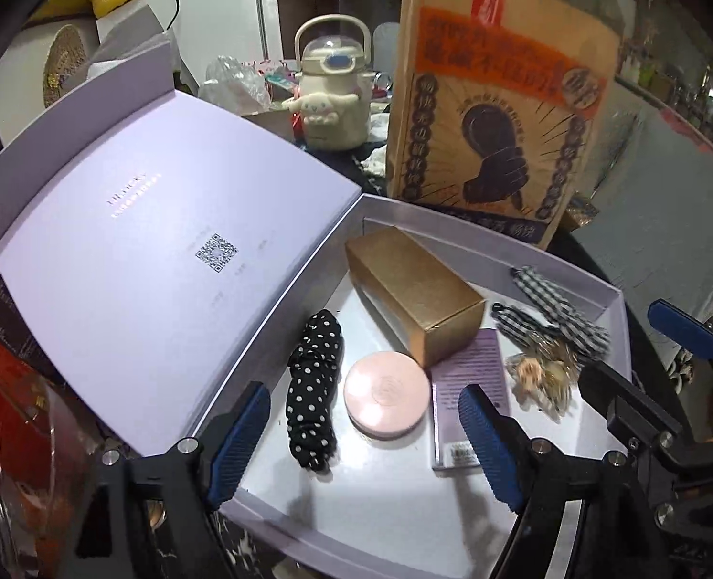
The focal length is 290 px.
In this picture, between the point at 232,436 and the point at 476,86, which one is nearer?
the point at 232,436

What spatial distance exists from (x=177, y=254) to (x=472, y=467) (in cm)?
21.1

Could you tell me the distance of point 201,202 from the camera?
15.8 centimetres

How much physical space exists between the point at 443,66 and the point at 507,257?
0.463 feet

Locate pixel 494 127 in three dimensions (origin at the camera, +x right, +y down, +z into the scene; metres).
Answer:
(0.092, -0.111, 0.160)

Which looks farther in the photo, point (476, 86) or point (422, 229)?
point (422, 229)

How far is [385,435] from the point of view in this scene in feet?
0.50

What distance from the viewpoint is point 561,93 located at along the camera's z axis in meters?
0.12

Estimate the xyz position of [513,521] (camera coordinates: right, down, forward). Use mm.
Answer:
(97, 141, 118)

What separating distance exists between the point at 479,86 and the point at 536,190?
9.3cm

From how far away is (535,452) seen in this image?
0.208 feet

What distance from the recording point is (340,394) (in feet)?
0.58

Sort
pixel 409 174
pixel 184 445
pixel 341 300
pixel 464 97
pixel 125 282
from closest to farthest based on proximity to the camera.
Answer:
pixel 184 445, pixel 125 282, pixel 464 97, pixel 409 174, pixel 341 300

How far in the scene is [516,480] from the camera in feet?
0.19

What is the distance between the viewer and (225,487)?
0.211 feet

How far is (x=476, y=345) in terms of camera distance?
0.18 m

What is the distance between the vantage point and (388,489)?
141mm

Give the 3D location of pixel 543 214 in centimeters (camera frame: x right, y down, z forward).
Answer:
(15.4, -6.5, 20.2)

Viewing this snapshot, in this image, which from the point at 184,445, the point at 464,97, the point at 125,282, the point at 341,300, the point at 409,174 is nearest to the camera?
the point at 184,445

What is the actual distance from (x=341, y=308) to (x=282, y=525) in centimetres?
15.2

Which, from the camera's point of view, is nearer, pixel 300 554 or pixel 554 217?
pixel 300 554

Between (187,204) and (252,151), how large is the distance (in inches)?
2.63

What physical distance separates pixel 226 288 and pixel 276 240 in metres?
0.04
